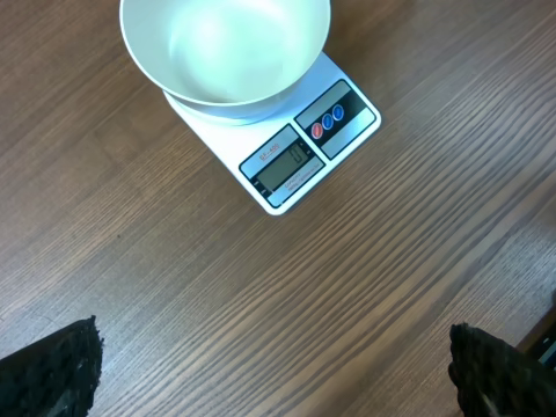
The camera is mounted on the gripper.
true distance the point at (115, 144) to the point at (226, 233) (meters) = 0.147
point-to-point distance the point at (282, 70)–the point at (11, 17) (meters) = 0.304
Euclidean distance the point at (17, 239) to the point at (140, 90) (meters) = 0.191
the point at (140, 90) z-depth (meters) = 0.395
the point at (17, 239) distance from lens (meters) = 0.368
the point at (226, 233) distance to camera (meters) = 0.373
